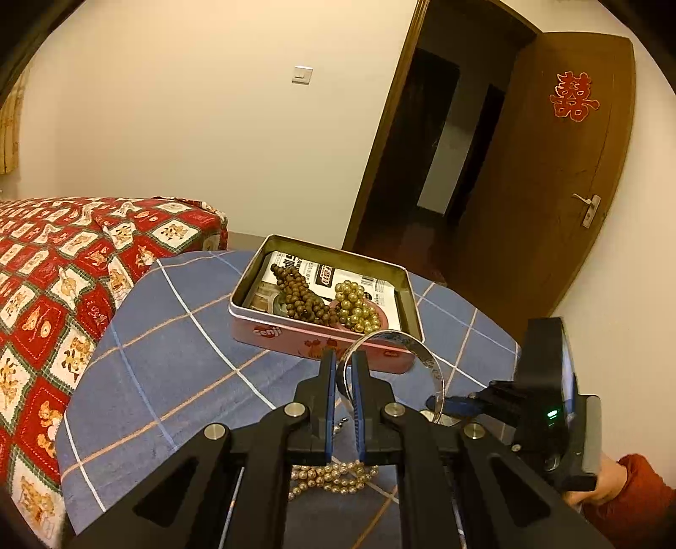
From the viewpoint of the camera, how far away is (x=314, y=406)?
84mm

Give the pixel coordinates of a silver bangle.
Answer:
(431, 363)

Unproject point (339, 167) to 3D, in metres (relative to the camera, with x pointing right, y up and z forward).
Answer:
(-0.007, 0.652, 1.263)

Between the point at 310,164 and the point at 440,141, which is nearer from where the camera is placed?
the point at 310,164

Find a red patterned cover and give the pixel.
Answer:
[64, 275]

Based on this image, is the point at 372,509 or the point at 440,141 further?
the point at 440,141

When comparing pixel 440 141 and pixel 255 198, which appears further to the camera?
pixel 440 141

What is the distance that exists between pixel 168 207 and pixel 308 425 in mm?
588

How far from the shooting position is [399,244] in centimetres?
215.6

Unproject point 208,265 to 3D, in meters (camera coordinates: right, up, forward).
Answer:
(-0.183, 0.035, 0.326)

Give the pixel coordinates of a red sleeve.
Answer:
[634, 494]

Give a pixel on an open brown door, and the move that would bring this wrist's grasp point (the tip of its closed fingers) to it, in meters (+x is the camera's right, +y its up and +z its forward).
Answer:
[549,190], offset (1.015, 0.522, 0.755)

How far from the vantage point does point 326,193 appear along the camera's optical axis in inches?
53.16

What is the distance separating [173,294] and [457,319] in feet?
1.292

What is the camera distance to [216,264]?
1.097 ft

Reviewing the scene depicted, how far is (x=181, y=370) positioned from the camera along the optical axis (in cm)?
20.1

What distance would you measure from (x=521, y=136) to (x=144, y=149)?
86.47 inches

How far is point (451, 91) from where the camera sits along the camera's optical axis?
7.106ft

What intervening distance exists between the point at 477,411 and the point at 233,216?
4.902 feet

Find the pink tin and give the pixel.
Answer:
(296, 334)

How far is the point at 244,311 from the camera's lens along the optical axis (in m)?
0.227

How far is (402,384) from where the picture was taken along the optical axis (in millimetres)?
261
